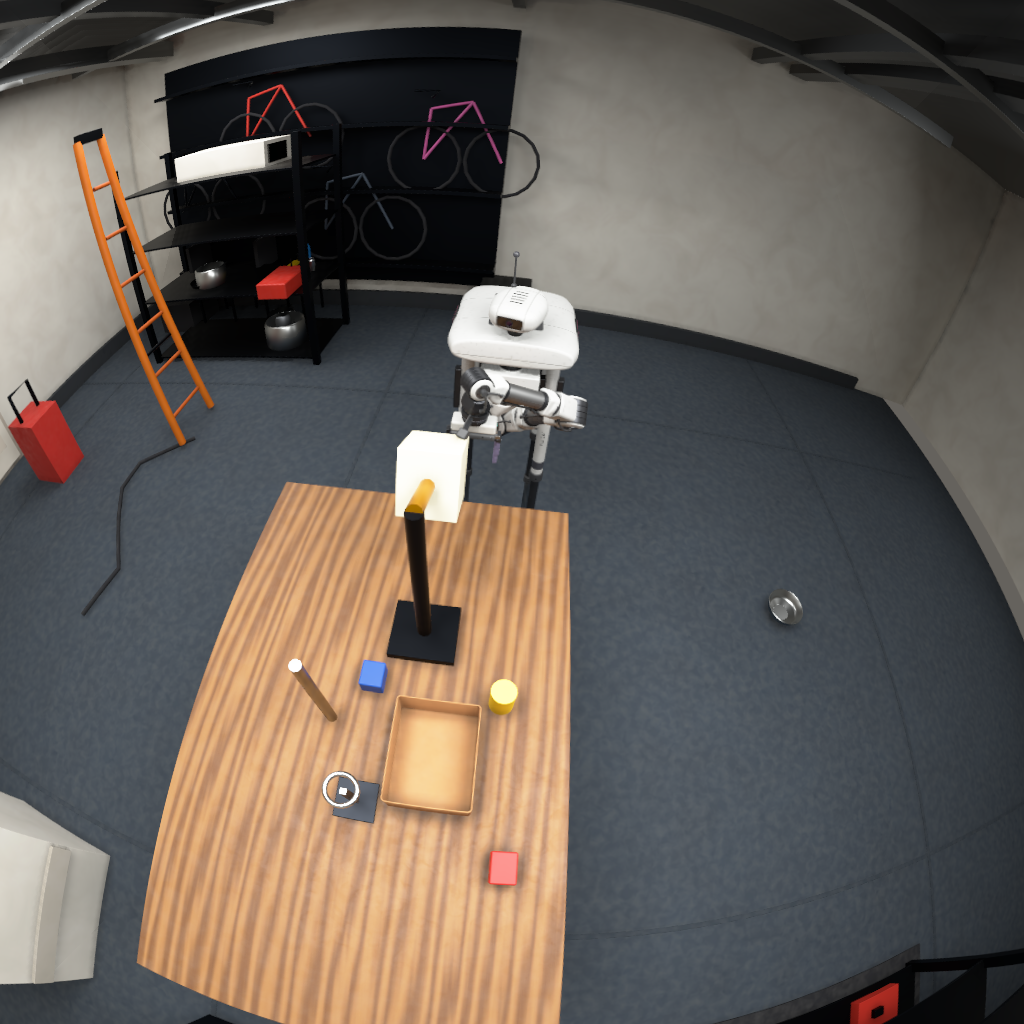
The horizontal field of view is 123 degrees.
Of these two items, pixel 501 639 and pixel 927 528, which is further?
pixel 927 528

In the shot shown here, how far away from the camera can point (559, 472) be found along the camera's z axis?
3.00 m

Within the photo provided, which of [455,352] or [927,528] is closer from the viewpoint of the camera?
[455,352]

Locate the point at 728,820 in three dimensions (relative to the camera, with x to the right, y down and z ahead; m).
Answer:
(0.954, 1.359, 1.654)

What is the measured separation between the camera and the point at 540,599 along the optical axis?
4.509ft

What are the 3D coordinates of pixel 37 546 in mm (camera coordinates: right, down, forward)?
(-3193, 232, 2083)

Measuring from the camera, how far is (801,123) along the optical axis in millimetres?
2681

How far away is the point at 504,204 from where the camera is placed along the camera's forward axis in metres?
3.67

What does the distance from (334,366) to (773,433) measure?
372.8 cm

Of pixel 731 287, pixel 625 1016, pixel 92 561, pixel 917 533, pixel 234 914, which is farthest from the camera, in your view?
pixel 731 287

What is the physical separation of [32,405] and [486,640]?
12.410 ft

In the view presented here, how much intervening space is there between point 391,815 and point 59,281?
512.2 cm

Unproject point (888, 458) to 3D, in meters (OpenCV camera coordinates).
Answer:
(3.777, -0.537, 3.746)

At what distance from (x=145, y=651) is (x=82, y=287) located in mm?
3890

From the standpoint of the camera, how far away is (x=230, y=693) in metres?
1.05

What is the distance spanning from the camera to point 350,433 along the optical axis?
305.7 centimetres

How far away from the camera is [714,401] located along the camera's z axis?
3848mm

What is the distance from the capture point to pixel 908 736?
6.183ft

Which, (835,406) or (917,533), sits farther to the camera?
(835,406)

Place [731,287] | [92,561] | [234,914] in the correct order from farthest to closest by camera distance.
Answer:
[731,287]
[92,561]
[234,914]

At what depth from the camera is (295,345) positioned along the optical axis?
11.942 ft

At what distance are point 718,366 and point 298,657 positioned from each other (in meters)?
4.51

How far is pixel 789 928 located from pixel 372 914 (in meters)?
1.86
